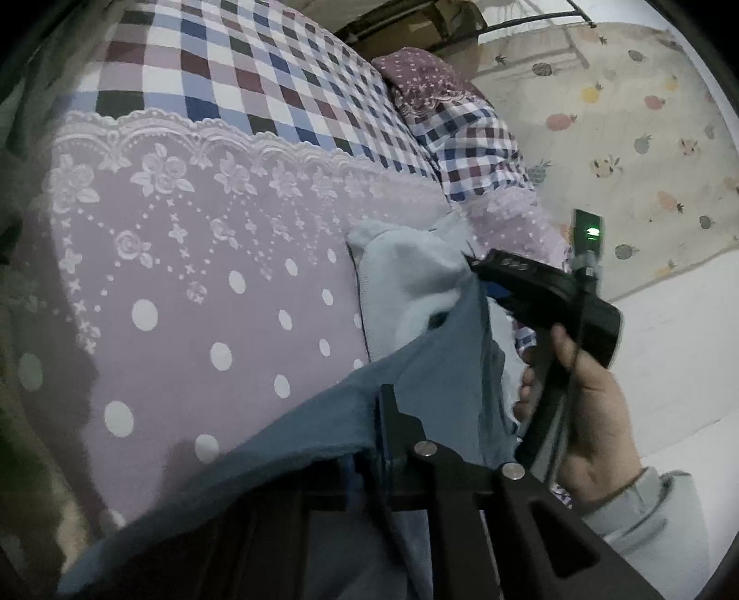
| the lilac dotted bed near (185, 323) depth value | 7.7 centimetres. |
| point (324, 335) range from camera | 14.2 centimetres. |
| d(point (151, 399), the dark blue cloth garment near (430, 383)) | 14.2 centimetres. |
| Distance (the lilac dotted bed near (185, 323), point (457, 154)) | 59.9 centimetres. |
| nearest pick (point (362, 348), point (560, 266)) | Point (362, 348). |
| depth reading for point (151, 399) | 5.9 centimetres. |
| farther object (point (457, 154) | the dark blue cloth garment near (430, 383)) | Point (457, 154). |
